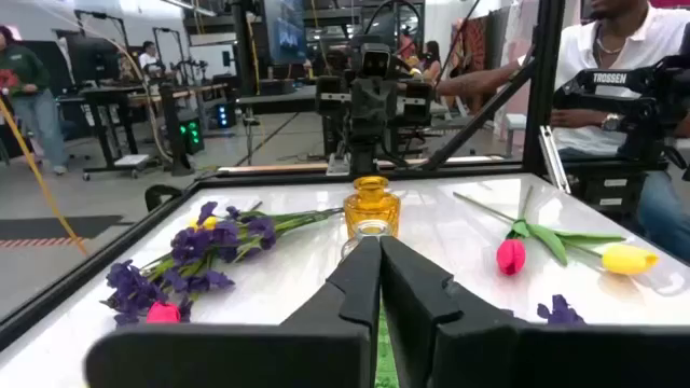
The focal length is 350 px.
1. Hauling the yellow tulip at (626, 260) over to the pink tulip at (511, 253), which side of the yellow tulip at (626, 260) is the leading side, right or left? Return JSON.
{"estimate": "left"}
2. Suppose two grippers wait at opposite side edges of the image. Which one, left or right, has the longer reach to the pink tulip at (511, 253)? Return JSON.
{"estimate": "left"}
